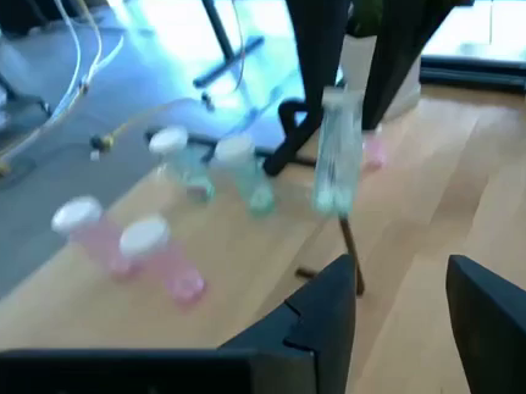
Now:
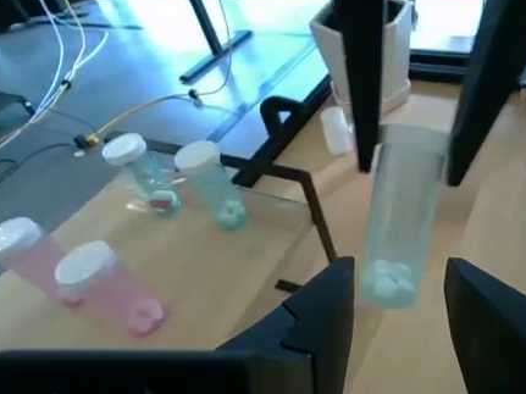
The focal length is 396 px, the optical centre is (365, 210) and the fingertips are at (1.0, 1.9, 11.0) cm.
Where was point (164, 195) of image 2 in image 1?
[200, 184]
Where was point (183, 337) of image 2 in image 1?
[220, 308]
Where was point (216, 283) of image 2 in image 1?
[248, 261]
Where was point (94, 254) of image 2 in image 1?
[151, 228]
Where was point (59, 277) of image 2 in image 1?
[125, 245]
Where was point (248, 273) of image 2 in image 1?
[275, 255]
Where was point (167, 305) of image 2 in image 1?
[207, 279]
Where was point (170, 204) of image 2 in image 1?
[205, 191]
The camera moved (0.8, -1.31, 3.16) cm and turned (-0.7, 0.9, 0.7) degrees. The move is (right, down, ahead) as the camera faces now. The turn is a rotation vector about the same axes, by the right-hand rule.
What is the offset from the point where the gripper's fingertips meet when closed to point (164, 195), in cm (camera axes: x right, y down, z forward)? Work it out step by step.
Same point in image 1: (200, 184)
Lens distortion: small
With the camera's turn undone = (200, 184) rotated by (0.7, -0.9, -0.7) degrees = (192, 181)
Disparity in x = 192 - 164 = 28 px
Pixels from centre = 192 - 365 = -173 px
Depth = (focal length × move right - pixels from centre × move ahead) / disparity = (396 × 0.8 - (-173) × 3.16) / 28 = (316.8 - (-546.68)) / 28 = 863.48 / 28 = 30.8 cm
Right of the camera ≈ -15.8 cm
Down from the camera ≈ -1.1 cm
Offset = (right, down, depth) - fingertips = (-15.8, -1.1, 30.8) - (1.0, 1.9, 11.0) = (-16.8, -3.0, 19.8) cm
Is that point where the fingertips would close? no
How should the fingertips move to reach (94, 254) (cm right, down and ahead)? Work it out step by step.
Same point in image 1: (151, 228)
Lens distortion: small
With the camera's turn undone = (151, 228) rotated by (0.7, -0.9, -0.7) degrees = (143, 226)
Disparity in x = 143 - 94 = 49 px
Pixels from centre = 143 - 365 = -222 px
Depth = (focal length × move right - pixels from centre × move ahead) / disparity = (396 × 0.8 - (-222) × 3.16) / 49 = (316.8 - (-701.52)) / 49 = 1018.32 / 49 = 20.8 cm
Right of the camera ≈ -14.4 cm
Down from the camera ≈ 2.3 cm
Offset = (right, down, depth) - fingertips = (-14.4, 2.3, 20.8) - (1.0, 1.9, 11.0) = (-15.4, 0.4, 9.8) cm
Is that point where the fingertips would close? no
